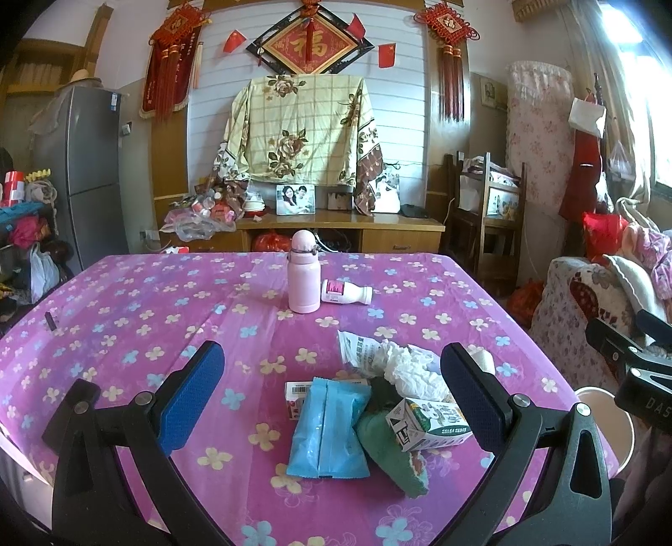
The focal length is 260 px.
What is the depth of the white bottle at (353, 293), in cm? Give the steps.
True size ≈ 10.7 cm
Edges: (321, 290), (372, 295)
Size in the image = √((372 - 321)² + (295 - 290)²) = 51 px
Depth = focal length × true size / size in the image = 260 × 10.7 / 51 = 54.5 cm
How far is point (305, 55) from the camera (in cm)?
127.8
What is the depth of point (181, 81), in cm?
122.8
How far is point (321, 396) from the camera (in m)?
0.255
